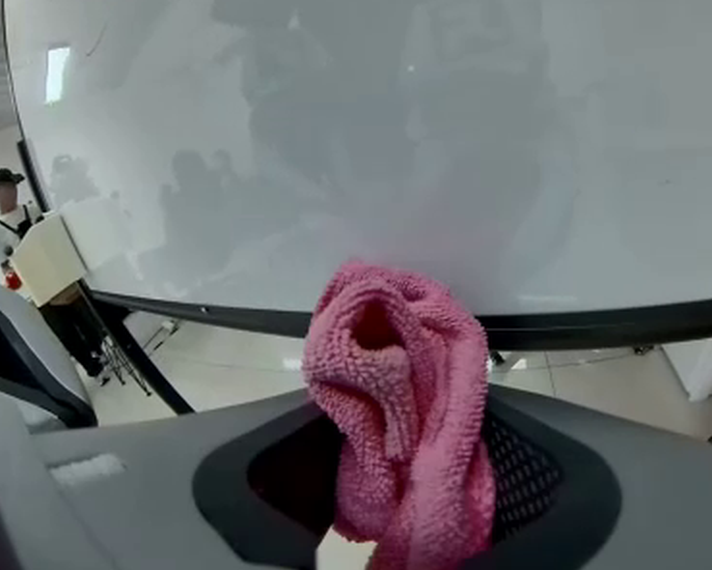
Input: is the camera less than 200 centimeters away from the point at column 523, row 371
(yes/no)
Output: yes
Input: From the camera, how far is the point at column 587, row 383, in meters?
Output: Looks like 0.787 meters.
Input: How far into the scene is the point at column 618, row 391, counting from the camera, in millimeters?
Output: That's 705 millimeters.
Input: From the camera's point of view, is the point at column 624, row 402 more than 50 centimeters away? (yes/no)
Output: yes
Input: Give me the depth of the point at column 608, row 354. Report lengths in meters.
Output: 0.812 meters, roughly.
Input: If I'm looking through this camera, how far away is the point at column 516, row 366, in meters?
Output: About 0.986 meters from the camera.
